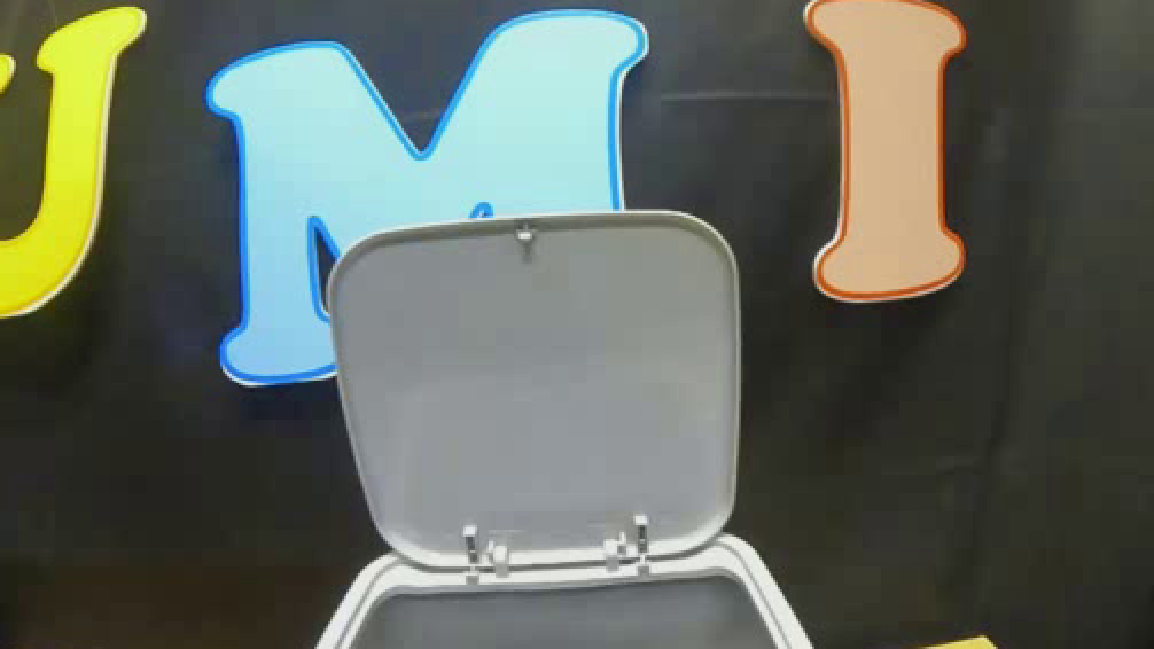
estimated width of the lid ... 19.0 cm.
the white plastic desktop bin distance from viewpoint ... 37.3 cm.
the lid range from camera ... 32.6 cm.
